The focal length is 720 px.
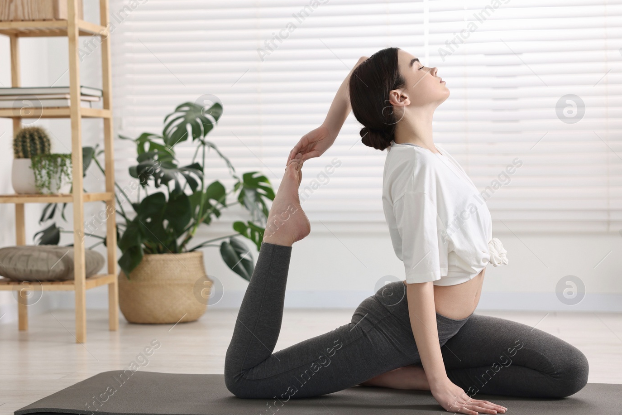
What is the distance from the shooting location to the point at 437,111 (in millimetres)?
3236

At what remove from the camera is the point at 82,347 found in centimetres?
253

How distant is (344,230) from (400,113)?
1.73 meters

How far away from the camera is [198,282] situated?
3.01m

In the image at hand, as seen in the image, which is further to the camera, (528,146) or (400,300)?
(528,146)

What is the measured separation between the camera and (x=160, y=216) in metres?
2.89

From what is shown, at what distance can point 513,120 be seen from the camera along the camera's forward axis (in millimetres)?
3181

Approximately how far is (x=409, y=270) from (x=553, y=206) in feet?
6.13

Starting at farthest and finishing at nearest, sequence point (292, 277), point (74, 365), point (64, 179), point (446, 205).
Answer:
point (292, 277), point (64, 179), point (74, 365), point (446, 205)

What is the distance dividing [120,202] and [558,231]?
198 centimetres

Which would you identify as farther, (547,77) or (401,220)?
(547,77)

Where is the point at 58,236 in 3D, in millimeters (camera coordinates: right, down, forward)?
(-1057, 122, 2986)

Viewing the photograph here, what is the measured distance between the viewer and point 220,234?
3.41 metres

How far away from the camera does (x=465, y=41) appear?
3.20 metres

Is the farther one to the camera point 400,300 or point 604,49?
point 604,49

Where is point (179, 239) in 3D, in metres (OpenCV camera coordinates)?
(-0.62, 0.15, 3.39)

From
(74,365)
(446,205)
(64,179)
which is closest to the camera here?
(446,205)

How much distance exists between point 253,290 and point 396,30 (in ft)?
6.47

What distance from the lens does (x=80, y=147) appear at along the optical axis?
265cm

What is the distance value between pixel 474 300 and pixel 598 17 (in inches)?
79.6

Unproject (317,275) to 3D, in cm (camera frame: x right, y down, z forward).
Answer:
(3, 32, 334)

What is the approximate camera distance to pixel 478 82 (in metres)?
3.20

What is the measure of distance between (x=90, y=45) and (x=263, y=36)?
822 mm
